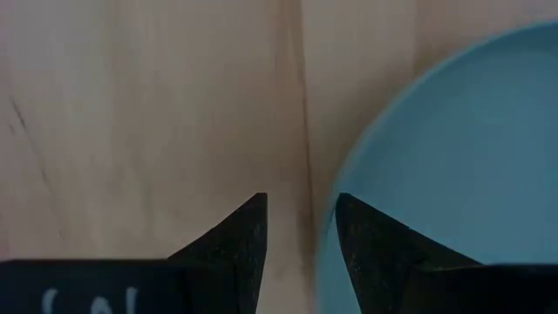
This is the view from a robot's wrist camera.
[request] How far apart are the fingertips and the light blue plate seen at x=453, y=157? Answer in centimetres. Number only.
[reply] 7.3
